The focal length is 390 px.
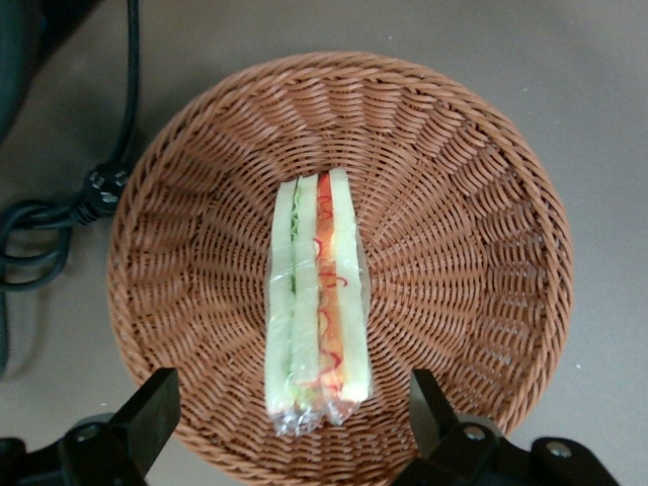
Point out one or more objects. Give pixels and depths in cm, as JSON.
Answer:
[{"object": "basket", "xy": [476, 192], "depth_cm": 26.5}, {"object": "sandwich", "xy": [314, 315], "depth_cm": 19.7}]

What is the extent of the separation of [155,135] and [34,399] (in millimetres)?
242

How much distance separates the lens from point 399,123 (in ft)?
0.845

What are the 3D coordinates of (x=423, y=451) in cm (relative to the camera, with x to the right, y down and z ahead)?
(3.1, 6.5, 12.6)

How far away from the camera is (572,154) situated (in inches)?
11.10

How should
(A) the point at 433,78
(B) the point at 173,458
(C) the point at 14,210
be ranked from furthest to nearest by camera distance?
(B) the point at 173,458, (C) the point at 14,210, (A) the point at 433,78

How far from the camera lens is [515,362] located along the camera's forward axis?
25.6cm

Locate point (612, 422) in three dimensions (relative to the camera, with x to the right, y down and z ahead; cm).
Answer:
(22.6, 13.8, 31.0)

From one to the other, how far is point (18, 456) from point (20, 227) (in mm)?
252

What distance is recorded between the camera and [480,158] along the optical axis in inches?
9.67

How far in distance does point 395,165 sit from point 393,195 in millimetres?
21

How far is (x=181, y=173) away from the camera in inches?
9.91

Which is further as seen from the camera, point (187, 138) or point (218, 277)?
point (218, 277)

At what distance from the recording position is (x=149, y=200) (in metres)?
0.246

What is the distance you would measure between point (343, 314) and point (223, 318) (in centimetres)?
13.0

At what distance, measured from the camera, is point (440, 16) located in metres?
0.272

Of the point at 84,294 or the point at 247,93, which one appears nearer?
the point at 247,93

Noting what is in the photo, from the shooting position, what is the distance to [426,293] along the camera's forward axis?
0.279m
